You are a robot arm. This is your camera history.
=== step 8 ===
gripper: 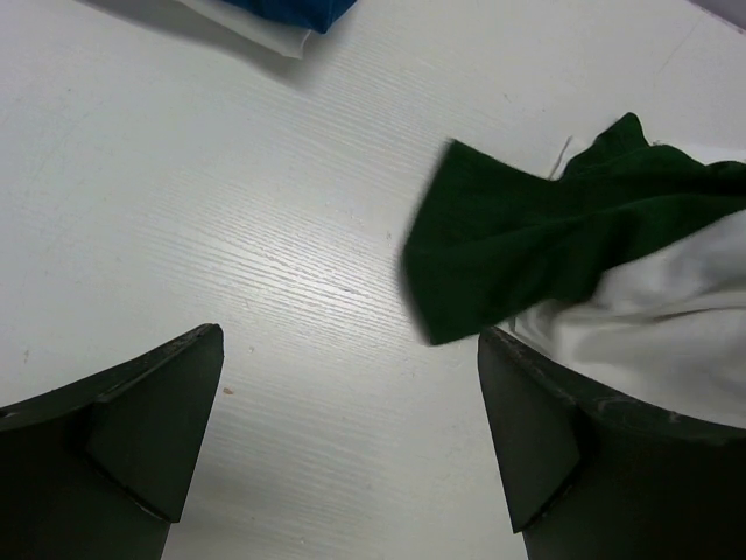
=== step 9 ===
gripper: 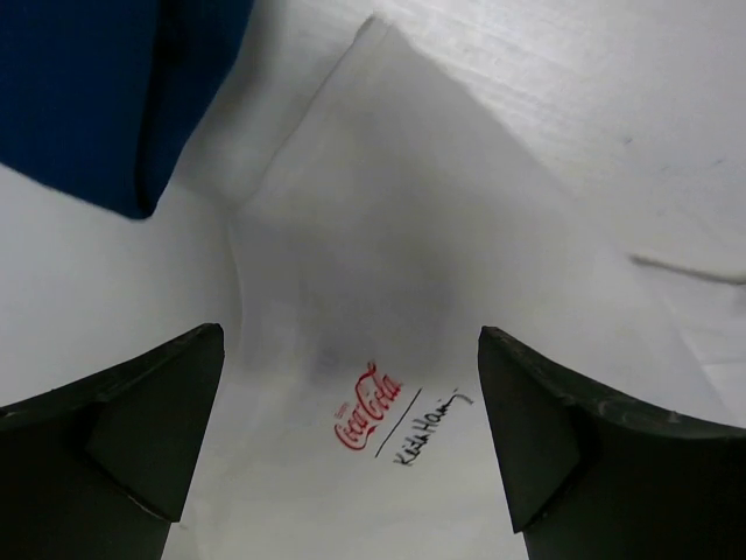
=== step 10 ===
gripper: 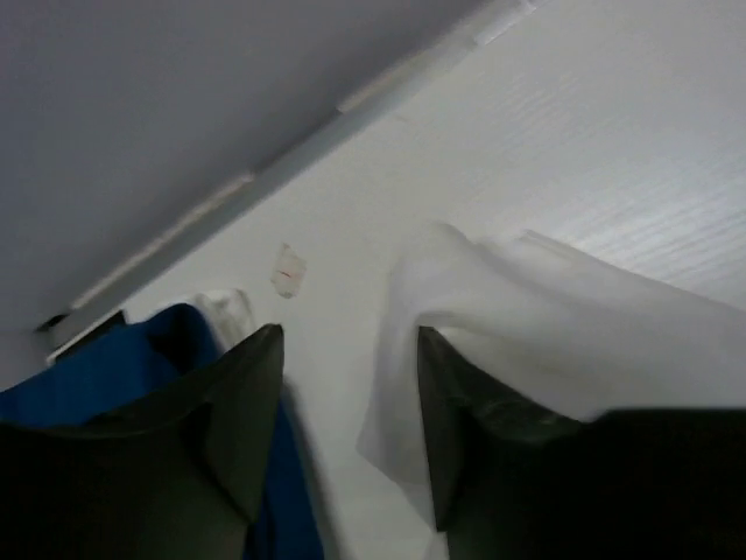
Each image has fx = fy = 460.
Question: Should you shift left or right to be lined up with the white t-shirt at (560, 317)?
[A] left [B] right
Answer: B

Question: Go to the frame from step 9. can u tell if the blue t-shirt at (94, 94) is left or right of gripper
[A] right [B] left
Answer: B

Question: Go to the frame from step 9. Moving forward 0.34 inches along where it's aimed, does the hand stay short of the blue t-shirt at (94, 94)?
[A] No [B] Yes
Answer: B

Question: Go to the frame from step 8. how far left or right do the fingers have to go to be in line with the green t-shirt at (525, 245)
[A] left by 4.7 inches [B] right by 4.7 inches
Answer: B

